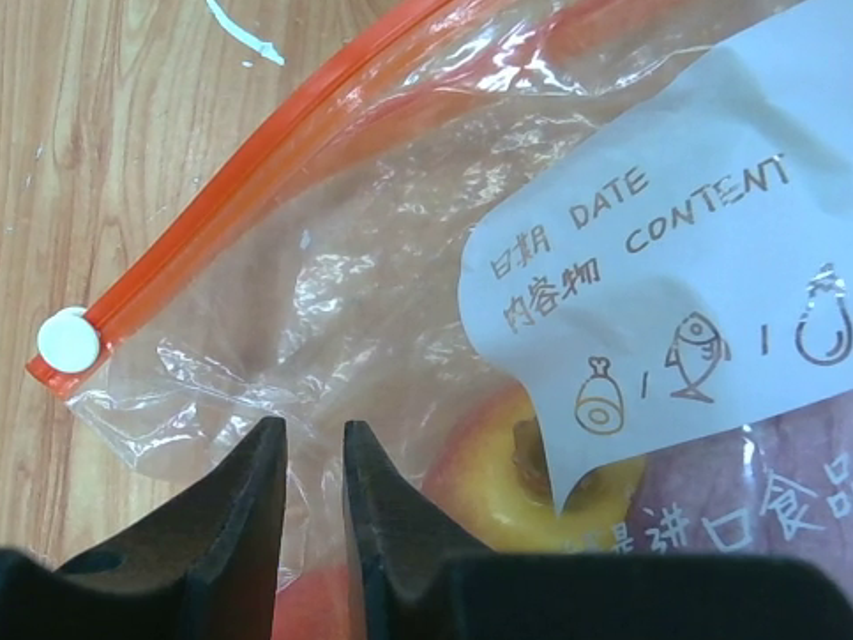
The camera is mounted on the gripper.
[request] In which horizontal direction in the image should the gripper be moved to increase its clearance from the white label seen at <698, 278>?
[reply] left
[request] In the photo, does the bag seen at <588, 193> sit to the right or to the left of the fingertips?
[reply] right
